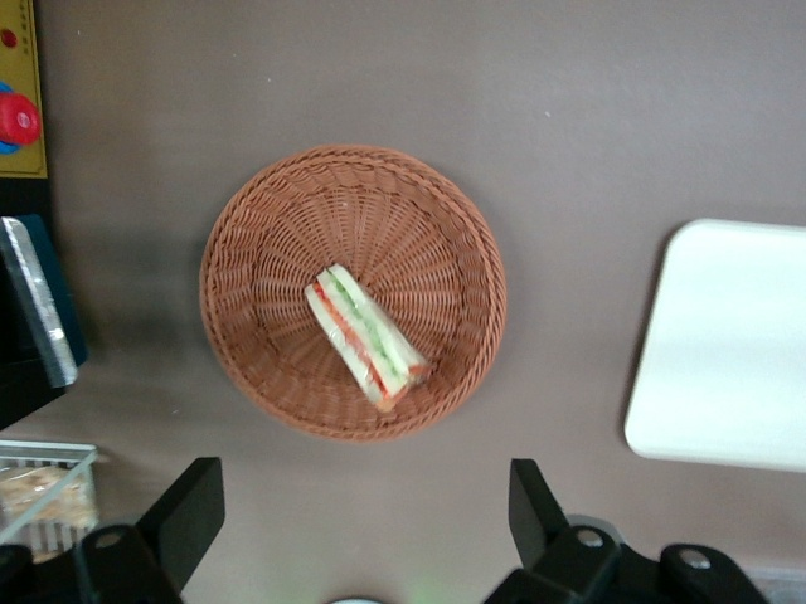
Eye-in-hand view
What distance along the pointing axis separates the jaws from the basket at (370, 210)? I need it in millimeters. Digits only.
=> 336
